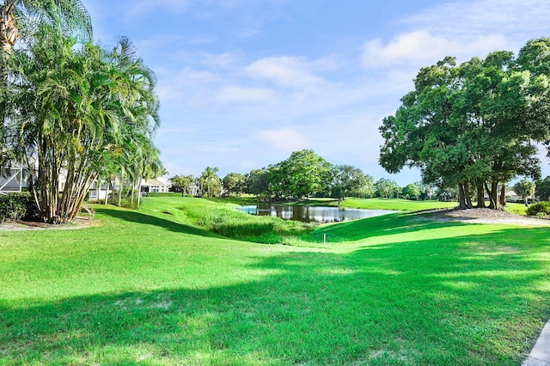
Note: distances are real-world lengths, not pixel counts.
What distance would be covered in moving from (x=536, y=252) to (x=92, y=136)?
15654mm

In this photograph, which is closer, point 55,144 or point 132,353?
point 132,353

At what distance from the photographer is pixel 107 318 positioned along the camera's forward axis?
12.7 feet

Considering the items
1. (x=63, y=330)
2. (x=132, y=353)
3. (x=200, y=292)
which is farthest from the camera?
(x=200, y=292)

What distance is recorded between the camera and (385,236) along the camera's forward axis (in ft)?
51.7

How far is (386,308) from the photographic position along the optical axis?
410 centimetres

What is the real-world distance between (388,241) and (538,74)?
14.9 m

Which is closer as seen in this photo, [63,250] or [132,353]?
[132,353]

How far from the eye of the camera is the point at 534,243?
9453 millimetres

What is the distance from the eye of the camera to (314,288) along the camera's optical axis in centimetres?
504

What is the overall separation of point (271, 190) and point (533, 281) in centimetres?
6807

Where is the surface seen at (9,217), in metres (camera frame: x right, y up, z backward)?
(-11.06, -1.45, -13.03)

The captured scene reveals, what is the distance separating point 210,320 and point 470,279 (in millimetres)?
4498

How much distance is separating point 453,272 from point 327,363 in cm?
430

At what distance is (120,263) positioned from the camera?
6965mm

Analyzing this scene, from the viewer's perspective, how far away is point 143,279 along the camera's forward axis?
5629mm

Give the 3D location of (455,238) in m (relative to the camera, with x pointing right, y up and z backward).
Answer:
(6.78, -2.08, -11.74)

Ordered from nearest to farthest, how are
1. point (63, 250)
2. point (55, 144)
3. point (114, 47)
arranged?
point (63, 250) < point (55, 144) < point (114, 47)

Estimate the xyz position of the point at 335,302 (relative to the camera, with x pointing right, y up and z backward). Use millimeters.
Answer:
(840, -1662, -4344)

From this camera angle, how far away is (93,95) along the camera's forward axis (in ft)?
44.3

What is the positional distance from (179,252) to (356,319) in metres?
5.86

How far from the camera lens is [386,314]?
12.8ft

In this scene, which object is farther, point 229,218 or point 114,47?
point 229,218
